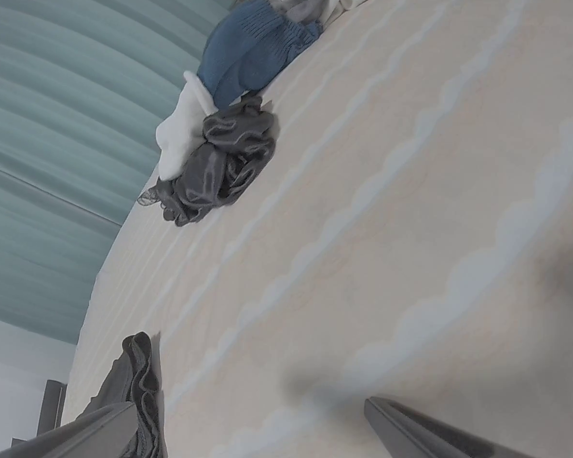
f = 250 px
**Question:** nearer the camera? pixel (24, 234) or pixel (438, 358)
**Answer:** pixel (438, 358)

**Question:** nearer the camera? pixel (314, 273) or pixel (104, 105)
**Answer:** pixel (314, 273)

**Question:** nearer the camera? pixel (115, 263) or pixel (224, 265)
**Answer:** pixel (224, 265)

**Question:** depth from camera for pixel (317, 124)
I need it in m.
**Answer:** 0.229m

**Question:** How far is pixel (317, 124) away from pixel (314, 273)? I need it in m.
**Answer:** 0.147m

**Question:** What is the distance between pixel (224, 265) and pixel (115, 263), measured point to point? I need it in m.
**Answer:** 0.887m

